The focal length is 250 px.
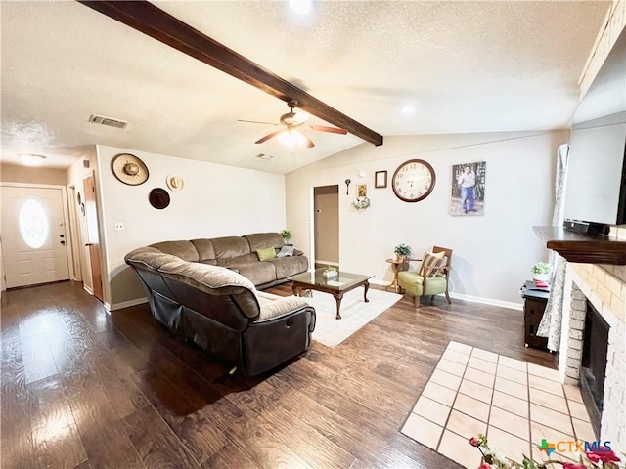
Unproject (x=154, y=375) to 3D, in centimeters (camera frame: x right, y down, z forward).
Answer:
(-138, 123, 221)

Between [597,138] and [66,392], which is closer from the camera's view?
[597,138]

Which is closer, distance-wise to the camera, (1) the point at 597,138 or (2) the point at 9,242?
(1) the point at 597,138

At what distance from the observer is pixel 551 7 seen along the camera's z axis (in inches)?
52.6

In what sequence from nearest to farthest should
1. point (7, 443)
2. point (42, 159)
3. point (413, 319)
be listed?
1. point (7, 443)
2. point (413, 319)
3. point (42, 159)

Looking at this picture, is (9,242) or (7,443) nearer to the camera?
(7,443)

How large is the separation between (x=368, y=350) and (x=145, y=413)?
1916mm

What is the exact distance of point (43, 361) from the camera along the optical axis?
2459mm

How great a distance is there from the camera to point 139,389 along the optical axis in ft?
6.69

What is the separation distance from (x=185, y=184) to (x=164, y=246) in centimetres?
120

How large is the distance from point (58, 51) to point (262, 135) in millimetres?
2452

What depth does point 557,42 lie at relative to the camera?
5.20ft

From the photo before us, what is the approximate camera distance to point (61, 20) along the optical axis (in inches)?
65.2

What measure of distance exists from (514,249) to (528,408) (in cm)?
241

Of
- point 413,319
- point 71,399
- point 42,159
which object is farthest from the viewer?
point 42,159

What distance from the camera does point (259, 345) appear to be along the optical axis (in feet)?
6.82

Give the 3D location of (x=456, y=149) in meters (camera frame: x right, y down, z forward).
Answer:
(2.20, -1.32, 3.91)

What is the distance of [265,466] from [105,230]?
3.76 m

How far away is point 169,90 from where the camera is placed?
2562 mm

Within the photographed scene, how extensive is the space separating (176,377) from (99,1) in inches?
106

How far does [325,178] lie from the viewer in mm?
5508

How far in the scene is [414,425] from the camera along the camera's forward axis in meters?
1.67

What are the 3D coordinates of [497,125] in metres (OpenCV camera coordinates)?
(2.39, -1.41, 3.29)
